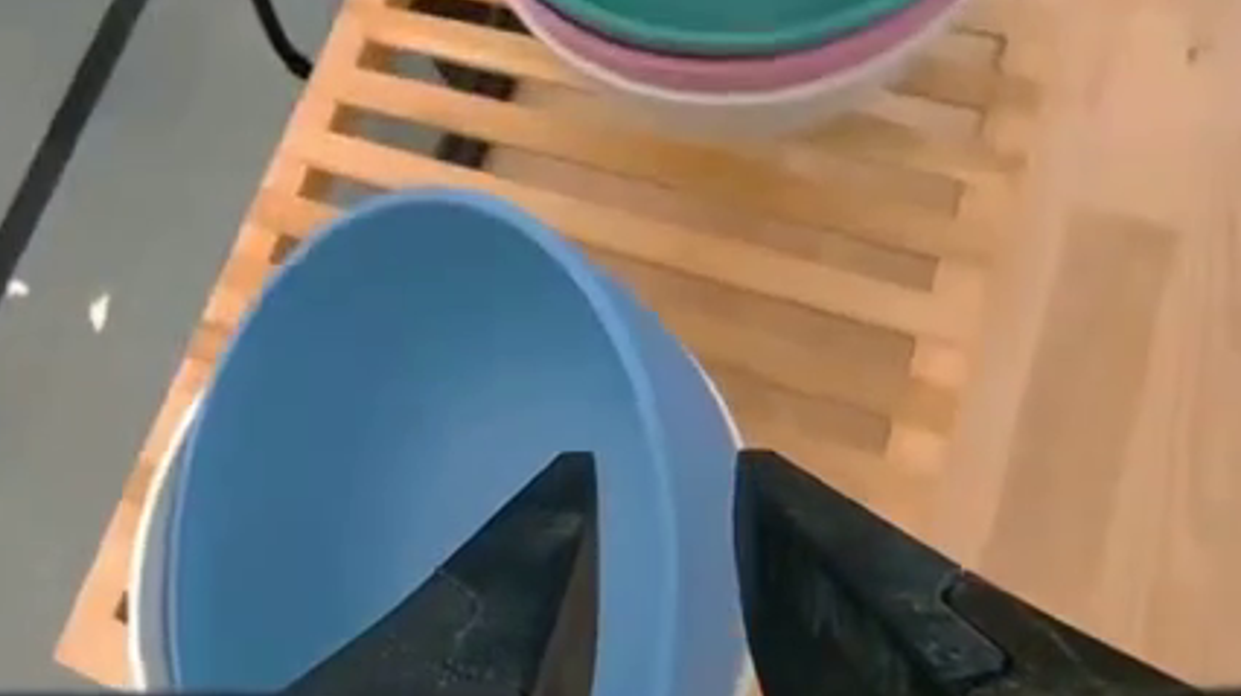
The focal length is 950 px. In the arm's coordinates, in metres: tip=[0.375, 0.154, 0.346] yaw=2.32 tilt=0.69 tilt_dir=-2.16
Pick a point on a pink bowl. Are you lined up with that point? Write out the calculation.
Pink bowl: pixel (779, 68)
Going straight down, the gripper lands at: (762, 606)
Gap right in the picture ≈ 0.017 m
Gap up in the picture ≈ 0.112 m
Picture right, in the arm's axes = (cos(yaw), sin(yaw)) = (cos(2.32), sin(2.32)) = (-0.681, 0.732)
Picture up, in the arm's axes = (-sin(yaw), cos(yaw)) = (-0.732, -0.681)
Move = gap right × picture right + gap up × picture up = 0.017 × (-0.681, 0.732) + 0.112 × (-0.732, -0.681) = (-0.094, -0.064) m
Goal = tip + move = (0.375, 0.154) + (-0.094, -0.064) = (0.281, 0.090) m
Distance to move = √((-0.094)² + (-0.064)²) = 0.114 m
Lined up (within 0.02 m)? 0.114 ≥ 0.02, so no
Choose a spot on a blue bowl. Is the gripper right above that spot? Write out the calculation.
Blue bowl: pixel (420, 476)
Going straight down, the gripper lands at: (762, 606)
Gap right in the picture ≈ -0.074 m
Gap up in the picture ≈ 0.023 m
Picture right, in the arm's axes = (cos(yaw), sin(yaw)) = (cos(2.32), sin(2.32)) = (-0.681, 0.732)
Picture up, in the arm's axes = (-sin(yaw), cos(yaw)) = (-0.732, -0.681)
Move = gap right × picture right + gap up × picture up = -0.074 × (-0.681, 0.732) + 0.023 × (-0.732, -0.681) = (0.034, -0.070) m
Goal = tip + move = (0.375, 0.154) + (0.034, -0.070) = (0.409, 0.084) m
Distance to move = √(0.034² + (-0.070)²) = 0.078 m
Lined up (within 0.02 m)? 0.078 ≥ 0.02, so no
